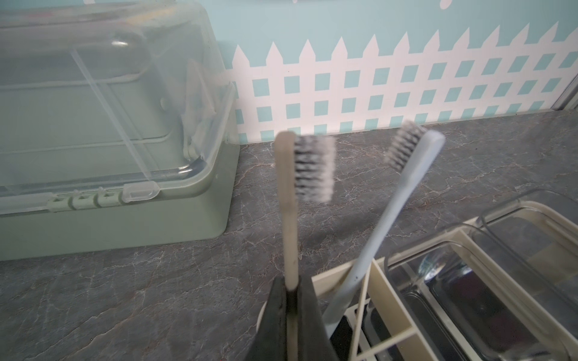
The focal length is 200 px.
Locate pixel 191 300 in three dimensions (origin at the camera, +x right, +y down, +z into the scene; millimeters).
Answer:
(-104, 122, 209)

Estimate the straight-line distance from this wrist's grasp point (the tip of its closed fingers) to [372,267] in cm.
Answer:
5.0

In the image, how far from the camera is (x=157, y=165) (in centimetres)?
17.0

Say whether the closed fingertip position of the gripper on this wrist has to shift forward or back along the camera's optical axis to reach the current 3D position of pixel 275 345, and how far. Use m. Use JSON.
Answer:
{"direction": "back", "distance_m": 0.036}

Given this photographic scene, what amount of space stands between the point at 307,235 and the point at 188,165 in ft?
0.522

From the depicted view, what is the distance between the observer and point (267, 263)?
0.233 meters

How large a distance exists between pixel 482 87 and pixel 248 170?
1.776 feet

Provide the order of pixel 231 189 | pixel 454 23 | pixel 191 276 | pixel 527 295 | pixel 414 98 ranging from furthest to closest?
pixel 414 98 → pixel 454 23 → pixel 231 189 → pixel 191 276 → pixel 527 295

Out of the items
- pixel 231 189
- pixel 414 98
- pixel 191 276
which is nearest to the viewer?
pixel 191 276

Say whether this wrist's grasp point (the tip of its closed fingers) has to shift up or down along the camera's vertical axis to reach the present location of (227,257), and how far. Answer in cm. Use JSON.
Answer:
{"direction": "down", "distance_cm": 4.2}

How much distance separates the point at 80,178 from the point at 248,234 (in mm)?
167

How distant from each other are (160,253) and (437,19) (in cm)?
55.7

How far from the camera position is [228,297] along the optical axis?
21.0 centimetres

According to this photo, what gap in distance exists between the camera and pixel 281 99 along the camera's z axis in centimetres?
40.3

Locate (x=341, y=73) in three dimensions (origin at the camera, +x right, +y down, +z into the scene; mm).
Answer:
(95, -183, 391)

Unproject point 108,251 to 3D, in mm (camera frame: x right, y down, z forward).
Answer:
(-229, 90, 251)

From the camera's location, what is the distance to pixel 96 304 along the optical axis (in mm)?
210

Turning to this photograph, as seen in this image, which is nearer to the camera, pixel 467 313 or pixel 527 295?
pixel 527 295

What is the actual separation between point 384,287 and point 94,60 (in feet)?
0.686

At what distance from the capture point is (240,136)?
435mm

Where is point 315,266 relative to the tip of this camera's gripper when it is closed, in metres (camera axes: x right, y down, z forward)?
(0.027, 0.047, 0.134)

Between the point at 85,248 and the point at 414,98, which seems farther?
the point at 414,98

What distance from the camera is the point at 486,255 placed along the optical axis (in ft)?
0.421

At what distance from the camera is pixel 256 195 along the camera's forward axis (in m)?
0.309

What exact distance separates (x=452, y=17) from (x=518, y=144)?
25.2 cm

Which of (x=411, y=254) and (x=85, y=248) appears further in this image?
(x=85, y=248)

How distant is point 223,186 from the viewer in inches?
9.67
